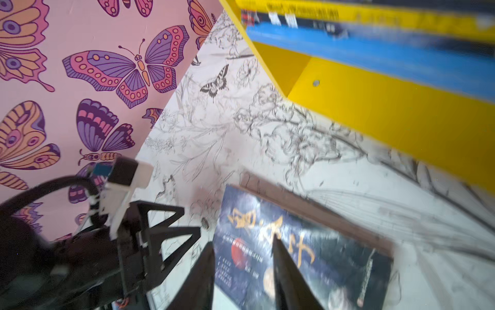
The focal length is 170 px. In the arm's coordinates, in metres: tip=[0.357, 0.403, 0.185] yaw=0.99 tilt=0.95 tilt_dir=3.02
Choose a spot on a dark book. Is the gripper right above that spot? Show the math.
Dark book: pixel (344, 268)
Spot straight below the gripper: (306, 232)
Offset right in the image ≈ 0.036 m
Offset up in the image ≈ -0.033 m
Image right, in the arm's axes = (cos(yaw), sin(yaw)) = (cos(0.99), sin(0.99)) = (0.549, 0.836)
Image up, in the arm's axes = (-sin(yaw), cos(yaw)) = (-0.836, 0.549)
Move = offset right * image right + offset up * image up = 0.036 * (0.549, 0.836) + (-0.033) * (-0.836, 0.549) = (0.047, 0.012) m
Goal = tip + move = (0.357, 0.403) + (0.047, 0.012) = (0.404, 0.415) m
Distance to move = sqrt(0.047^2 + 0.012^2) = 0.049 m
Lined up (within 0.02 m)? 0.049 >= 0.02, so no
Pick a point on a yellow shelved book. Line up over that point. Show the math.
Yellow shelved book: pixel (368, 16)
Spot straight below the gripper: (306, 232)
Offset right in the image ≈ 0.081 m
Offset up in the image ≈ 0.110 m
Image right, in the arm's axes = (cos(yaw), sin(yaw)) = (cos(0.99), sin(0.99)) = (0.549, 0.836)
Image up, in the arm's axes = (-sin(yaw), cos(yaw)) = (-0.836, 0.549)
Move = offset right * image right + offset up * image up = 0.081 * (0.549, 0.836) + 0.110 * (-0.836, 0.549) = (-0.047, 0.128) m
Goal = tip + move = (0.357, 0.403) + (-0.047, 0.128) = (0.310, 0.531) m
Distance to move = sqrt((-0.047)^2 + 0.128^2) = 0.136 m
Lined up before the move (within 0.02 m)? 0.136 >= 0.02, so no
